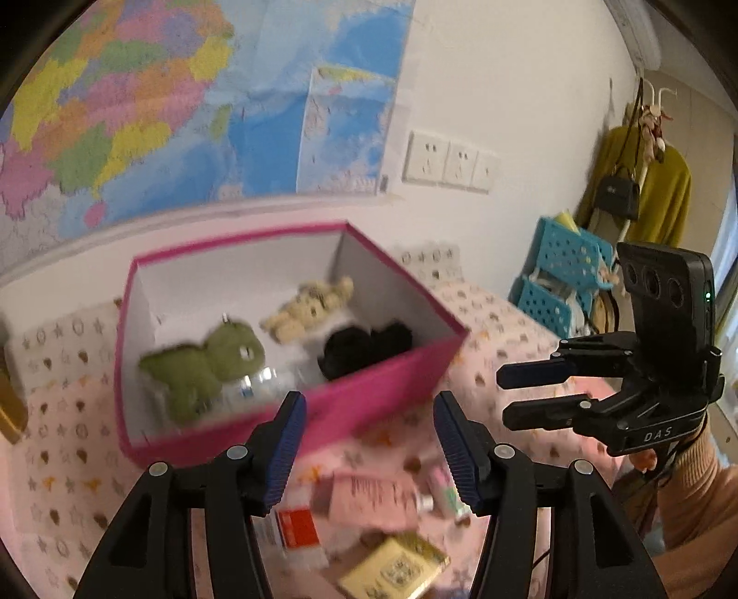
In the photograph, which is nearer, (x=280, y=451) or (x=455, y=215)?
(x=280, y=451)

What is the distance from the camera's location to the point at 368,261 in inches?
14.22

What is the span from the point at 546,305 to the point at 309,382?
0.818m

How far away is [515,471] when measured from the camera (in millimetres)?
65

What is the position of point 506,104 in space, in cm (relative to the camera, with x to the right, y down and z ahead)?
(28.1, -45.4, 40.5)

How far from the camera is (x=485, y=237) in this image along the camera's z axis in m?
0.637

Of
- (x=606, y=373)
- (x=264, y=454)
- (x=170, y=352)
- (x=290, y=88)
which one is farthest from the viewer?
(x=290, y=88)

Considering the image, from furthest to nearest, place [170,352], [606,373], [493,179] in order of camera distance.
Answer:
[493,179]
[170,352]
[606,373]

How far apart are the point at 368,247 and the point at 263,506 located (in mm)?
329

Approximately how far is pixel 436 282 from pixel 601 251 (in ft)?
2.614

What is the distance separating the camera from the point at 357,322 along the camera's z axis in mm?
390

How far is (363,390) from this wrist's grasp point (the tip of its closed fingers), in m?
0.075

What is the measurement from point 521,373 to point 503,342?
0.266 metres

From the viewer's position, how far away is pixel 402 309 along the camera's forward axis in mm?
328

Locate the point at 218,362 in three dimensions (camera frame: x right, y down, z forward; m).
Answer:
(-0.142, 0.036, 0.237)

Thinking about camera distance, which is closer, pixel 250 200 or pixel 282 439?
pixel 282 439

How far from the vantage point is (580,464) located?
0.061 meters

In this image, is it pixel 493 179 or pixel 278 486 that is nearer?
pixel 278 486

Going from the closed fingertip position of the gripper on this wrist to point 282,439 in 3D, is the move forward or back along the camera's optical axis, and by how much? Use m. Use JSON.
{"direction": "back", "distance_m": 0.047}

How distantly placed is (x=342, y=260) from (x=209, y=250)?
0.194 meters

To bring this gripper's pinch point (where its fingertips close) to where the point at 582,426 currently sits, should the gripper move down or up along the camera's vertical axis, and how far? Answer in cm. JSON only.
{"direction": "down", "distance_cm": 2.1}

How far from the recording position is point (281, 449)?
81 mm

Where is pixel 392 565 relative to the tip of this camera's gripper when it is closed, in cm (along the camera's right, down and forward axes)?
(1.6, 14.3, 2.2)

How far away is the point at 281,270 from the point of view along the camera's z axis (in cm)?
37.7

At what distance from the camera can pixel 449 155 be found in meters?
0.425

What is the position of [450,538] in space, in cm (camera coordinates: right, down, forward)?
(7.0, 18.9, 19.1)

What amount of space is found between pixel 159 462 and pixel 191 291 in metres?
0.313
